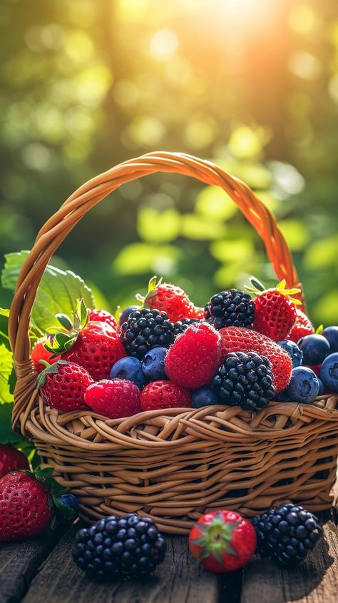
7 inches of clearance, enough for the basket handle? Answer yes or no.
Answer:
Yes.
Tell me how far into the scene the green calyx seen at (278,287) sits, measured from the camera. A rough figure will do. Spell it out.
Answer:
Fifteen inches.
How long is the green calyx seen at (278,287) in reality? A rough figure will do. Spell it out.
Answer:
One inch.
